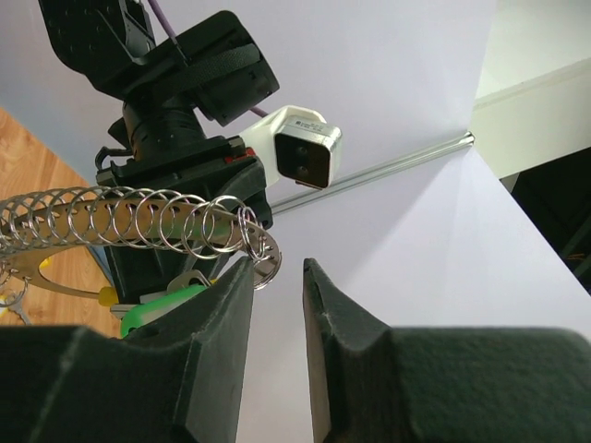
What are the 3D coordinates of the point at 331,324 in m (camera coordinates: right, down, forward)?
(0.009, 0.023, 0.080)

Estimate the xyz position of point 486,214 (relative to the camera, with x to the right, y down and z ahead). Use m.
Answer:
(0.496, -0.012, 0.916)

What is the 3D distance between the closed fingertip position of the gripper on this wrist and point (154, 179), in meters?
0.111

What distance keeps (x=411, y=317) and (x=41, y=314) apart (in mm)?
717

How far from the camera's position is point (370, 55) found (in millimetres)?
756

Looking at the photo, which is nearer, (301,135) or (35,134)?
(301,135)

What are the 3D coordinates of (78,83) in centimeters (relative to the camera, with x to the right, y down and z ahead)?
(-39.3, -25.0, 65.5)

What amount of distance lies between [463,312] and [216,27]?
779 millimetres

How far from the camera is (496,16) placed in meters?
1.515

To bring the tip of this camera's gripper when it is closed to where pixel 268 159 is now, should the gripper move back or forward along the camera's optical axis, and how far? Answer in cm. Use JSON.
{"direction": "forward", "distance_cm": 10.3}

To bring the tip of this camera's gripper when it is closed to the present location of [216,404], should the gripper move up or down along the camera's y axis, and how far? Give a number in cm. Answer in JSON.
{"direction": "down", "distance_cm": 2.1}

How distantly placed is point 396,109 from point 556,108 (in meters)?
0.983

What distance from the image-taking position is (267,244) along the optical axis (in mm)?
151

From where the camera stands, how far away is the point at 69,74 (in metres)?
0.638

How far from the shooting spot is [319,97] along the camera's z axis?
0.812m

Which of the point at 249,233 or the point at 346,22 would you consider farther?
the point at 346,22

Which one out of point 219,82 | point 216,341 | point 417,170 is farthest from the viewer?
point 417,170

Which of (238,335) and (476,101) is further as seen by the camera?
(476,101)

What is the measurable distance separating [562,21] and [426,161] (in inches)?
39.01

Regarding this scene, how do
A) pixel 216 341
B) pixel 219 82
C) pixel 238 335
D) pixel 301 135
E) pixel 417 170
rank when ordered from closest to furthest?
pixel 216 341
pixel 238 335
pixel 301 135
pixel 219 82
pixel 417 170

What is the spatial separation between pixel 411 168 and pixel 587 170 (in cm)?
206.9

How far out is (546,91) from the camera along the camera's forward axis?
1350 millimetres

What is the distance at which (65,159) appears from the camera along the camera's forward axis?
2.513 ft

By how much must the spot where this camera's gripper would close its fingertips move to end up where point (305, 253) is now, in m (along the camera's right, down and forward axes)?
(0.040, 0.073, 0.834)

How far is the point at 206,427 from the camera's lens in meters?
0.074

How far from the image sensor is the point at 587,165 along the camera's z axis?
2340 millimetres

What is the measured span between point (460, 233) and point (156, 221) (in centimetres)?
90.8
